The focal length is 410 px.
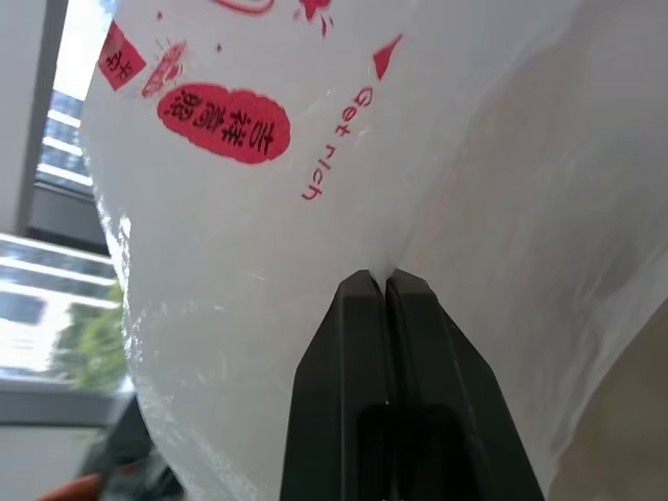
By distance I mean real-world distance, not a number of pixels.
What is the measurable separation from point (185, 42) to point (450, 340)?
0.662ft

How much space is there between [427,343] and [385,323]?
0.034ft

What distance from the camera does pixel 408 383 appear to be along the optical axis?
0.06 metres

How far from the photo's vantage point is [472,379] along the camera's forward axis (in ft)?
0.21

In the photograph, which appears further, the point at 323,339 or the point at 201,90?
the point at 201,90

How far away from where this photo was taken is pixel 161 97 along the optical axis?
0.20 metres

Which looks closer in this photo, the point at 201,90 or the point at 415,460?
the point at 415,460

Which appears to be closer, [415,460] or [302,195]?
[415,460]

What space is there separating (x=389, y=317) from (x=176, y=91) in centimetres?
17.4

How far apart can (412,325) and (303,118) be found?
0.11 metres

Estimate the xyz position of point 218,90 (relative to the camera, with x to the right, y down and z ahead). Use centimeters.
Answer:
(-5.2, -7.4, 18.7)

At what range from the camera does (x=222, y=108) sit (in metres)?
0.18

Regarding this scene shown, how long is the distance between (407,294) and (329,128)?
88 mm

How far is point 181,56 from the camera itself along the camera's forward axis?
202mm

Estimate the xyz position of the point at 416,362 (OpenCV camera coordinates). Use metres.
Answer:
(0.013, 0.017, 0.064)

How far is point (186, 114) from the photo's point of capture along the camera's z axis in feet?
0.64

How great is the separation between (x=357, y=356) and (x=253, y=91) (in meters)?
0.15

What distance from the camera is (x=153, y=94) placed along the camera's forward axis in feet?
0.68

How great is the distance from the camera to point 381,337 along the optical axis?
0.07m

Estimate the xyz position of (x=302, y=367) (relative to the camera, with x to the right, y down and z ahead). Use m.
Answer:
(-0.005, 0.020, 0.072)

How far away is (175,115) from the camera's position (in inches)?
7.81
